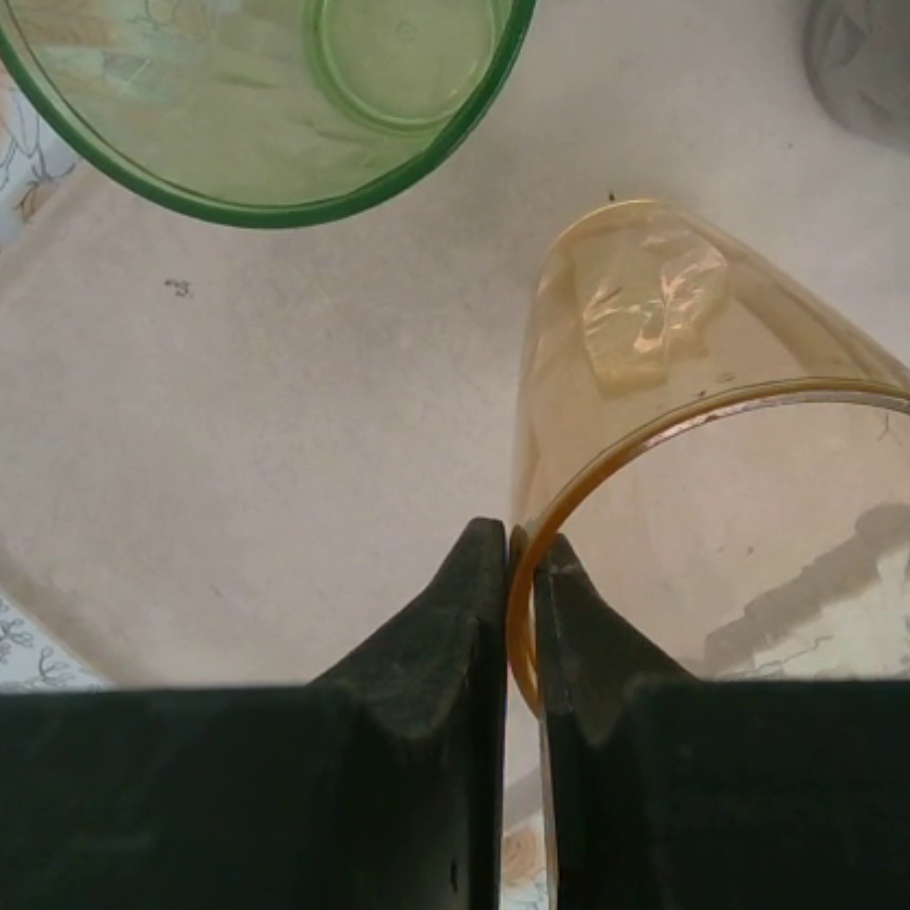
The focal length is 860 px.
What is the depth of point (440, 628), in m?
0.096
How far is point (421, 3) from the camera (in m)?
0.242
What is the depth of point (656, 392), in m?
0.131
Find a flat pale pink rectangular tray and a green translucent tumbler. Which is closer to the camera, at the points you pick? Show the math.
Flat pale pink rectangular tray: pixel (218, 412), depth ≈ 28.9 cm
Green translucent tumbler: pixel (262, 64), depth ≈ 25.1 cm
Compare the depths: 25.1 < 28.9
Answer: green translucent tumbler
